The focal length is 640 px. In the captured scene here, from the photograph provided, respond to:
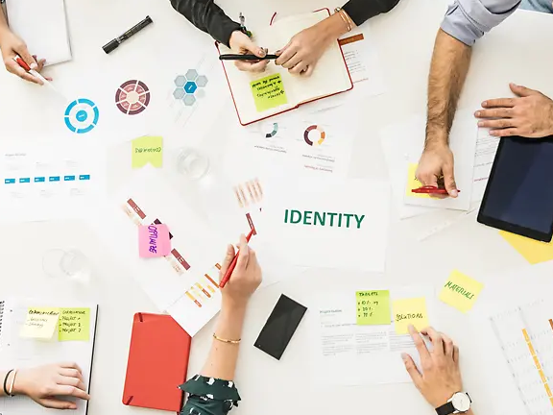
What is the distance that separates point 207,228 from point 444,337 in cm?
57

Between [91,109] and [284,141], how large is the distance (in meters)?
0.46

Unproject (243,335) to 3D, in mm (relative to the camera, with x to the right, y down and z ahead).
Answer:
(-71, 279, 1403)

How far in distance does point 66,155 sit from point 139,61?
27 centimetres

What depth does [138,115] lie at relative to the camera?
1522mm

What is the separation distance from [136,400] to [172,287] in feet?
0.83

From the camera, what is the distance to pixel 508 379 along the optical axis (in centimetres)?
130

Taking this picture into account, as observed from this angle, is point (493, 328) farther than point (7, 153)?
No

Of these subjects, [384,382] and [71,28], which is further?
[71,28]

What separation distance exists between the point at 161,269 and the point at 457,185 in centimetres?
68

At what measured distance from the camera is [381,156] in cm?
142

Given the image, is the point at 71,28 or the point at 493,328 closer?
the point at 493,328

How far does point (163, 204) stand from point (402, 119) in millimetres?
570

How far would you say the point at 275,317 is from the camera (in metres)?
1.40

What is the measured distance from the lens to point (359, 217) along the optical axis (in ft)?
4.60

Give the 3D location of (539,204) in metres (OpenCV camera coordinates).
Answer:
(0.56, -0.01, 1.33)

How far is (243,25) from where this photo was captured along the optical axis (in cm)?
150

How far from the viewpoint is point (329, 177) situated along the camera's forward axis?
4.69 ft

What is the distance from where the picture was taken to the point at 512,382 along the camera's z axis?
1300mm

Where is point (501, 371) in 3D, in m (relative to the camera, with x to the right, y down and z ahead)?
(0.47, 0.34, 1.31)

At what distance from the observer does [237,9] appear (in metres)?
1.52
